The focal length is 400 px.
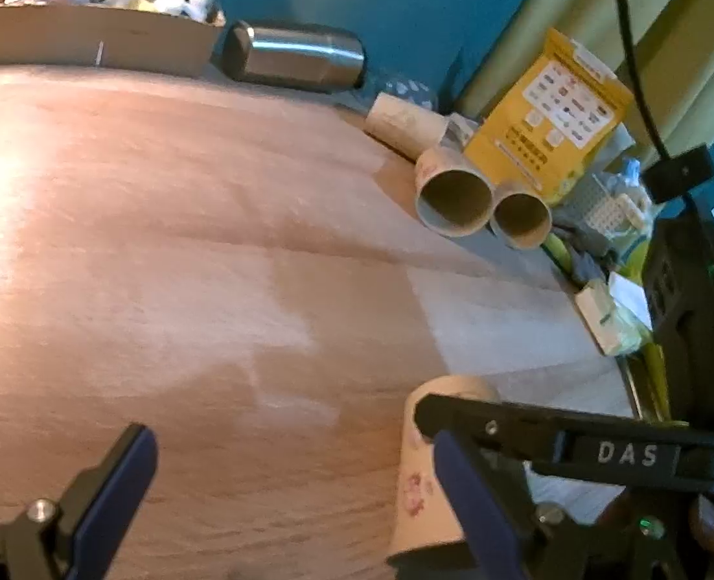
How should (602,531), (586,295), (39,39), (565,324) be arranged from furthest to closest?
1. (586,295)
2. (565,324)
3. (39,39)
4. (602,531)

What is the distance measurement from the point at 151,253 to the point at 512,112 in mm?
532

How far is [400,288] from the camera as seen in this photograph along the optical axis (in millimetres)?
288

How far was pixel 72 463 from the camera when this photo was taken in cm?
11.2

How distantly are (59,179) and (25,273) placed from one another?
7.5cm

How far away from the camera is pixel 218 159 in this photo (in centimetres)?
27.2

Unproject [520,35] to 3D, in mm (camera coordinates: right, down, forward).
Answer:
(289, -424, 523)

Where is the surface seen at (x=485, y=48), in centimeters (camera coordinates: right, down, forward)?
(23.2, -40.6, 55.8)

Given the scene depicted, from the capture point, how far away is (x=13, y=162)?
6.73 inches

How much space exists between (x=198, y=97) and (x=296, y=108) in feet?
0.369

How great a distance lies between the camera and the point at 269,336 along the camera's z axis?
20.2cm

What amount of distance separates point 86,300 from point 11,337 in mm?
41

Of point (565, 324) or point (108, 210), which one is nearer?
point (108, 210)

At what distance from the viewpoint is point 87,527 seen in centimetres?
5.6

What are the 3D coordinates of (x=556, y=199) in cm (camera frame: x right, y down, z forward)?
(30.5, -14.1, 54.0)

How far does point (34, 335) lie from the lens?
13.0 centimetres

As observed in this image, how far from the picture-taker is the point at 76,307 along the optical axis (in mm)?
150

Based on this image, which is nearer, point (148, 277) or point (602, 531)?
point (602, 531)

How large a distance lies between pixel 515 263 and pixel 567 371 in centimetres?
13.6

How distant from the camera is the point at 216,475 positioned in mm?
143

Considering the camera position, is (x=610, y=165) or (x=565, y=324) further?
(x=610, y=165)

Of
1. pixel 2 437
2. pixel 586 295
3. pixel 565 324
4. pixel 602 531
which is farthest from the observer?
pixel 586 295

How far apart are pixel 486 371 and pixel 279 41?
37.8 centimetres
